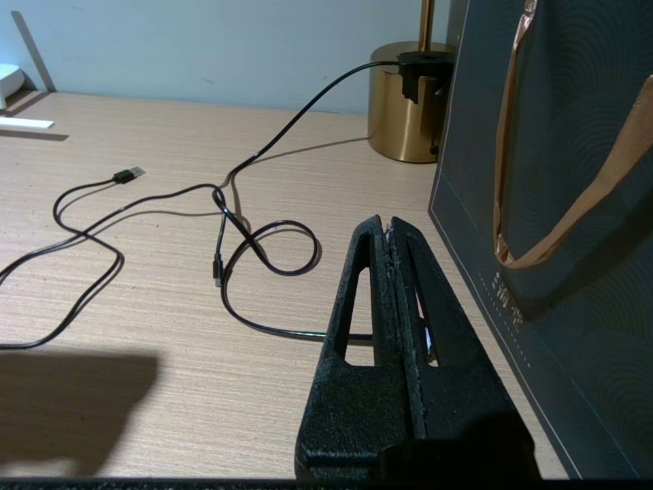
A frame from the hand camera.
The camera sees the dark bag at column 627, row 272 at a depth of 20 cm.
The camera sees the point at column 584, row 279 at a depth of 23 cm.
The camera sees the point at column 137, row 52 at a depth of 64 cm.
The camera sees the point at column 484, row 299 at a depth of 35 cm.
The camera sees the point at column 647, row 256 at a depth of 19 cm.
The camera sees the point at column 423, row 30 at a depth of 48 cm.
